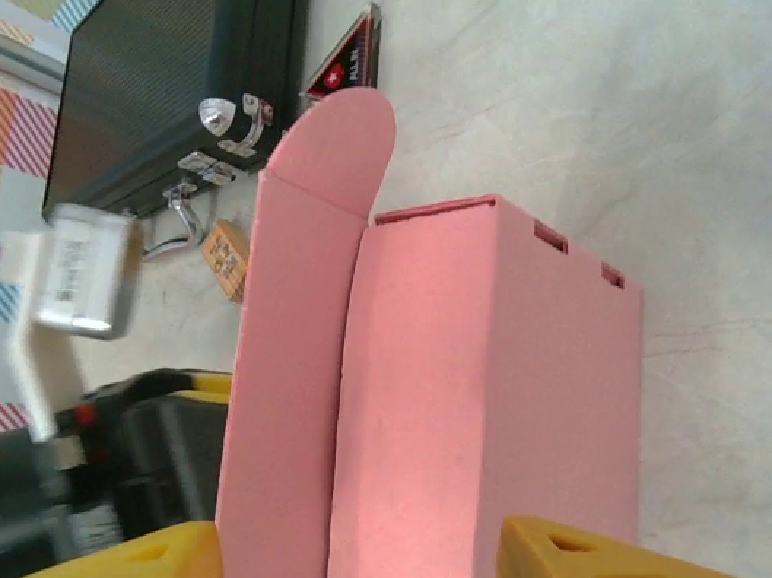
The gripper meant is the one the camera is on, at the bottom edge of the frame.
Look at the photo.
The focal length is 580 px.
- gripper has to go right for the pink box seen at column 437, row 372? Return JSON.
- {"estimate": true}
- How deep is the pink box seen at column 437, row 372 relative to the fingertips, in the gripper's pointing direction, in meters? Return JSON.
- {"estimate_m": 0.050}
